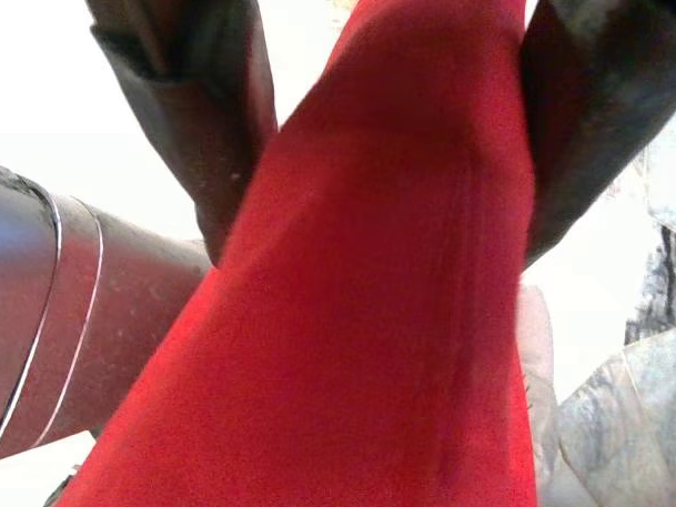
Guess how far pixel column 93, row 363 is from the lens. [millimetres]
Approximately 149 millimetres.
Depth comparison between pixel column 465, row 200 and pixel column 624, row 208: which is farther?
It would be pixel column 624, row 208.
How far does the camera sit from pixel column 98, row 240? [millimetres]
153 millimetres.
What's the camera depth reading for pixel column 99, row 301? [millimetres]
The camera is 152 millimetres from pixel column 99, row 301.
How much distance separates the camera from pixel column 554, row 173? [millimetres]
Roughly 64 millimetres from the viewpoint.
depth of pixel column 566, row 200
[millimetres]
Maybe 67 millimetres.
